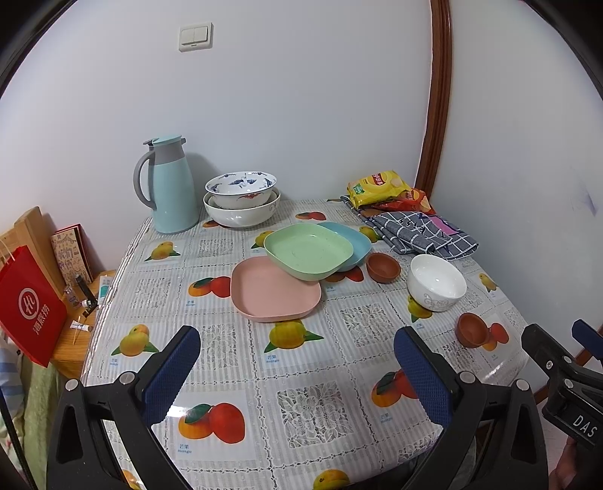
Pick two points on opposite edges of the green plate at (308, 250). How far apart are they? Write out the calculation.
True span ≈ 14.2 cm
Edges: (271, 233), (339, 266)
Apparent span = √((339 − 271)² + (266 − 233)²) = 76 px
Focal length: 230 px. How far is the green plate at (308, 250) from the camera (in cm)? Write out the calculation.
Distance = focal length × true span ÷ apparent span = 230 × 14.2 ÷ 76 = 43.0 cm
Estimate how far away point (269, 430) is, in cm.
21.6
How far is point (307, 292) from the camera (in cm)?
38.3
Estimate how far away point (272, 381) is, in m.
0.269
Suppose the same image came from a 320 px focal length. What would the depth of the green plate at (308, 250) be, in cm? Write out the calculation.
Distance = focal length × true span ÷ apparent span = 320 × 14.2 ÷ 76 = 59.8 cm
